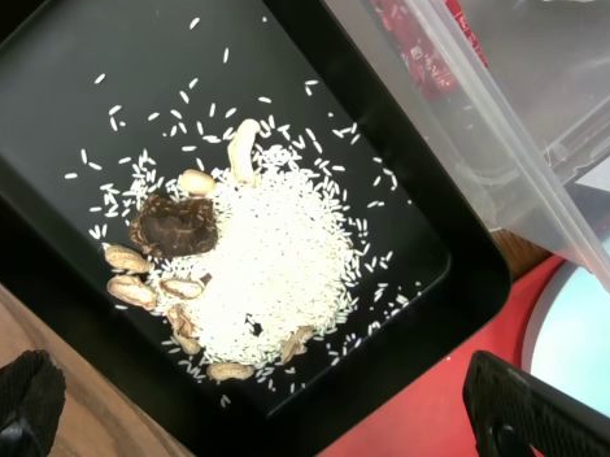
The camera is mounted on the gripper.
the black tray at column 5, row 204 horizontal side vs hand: left
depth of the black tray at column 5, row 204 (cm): 21.5
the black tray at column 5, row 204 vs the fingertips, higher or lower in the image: higher
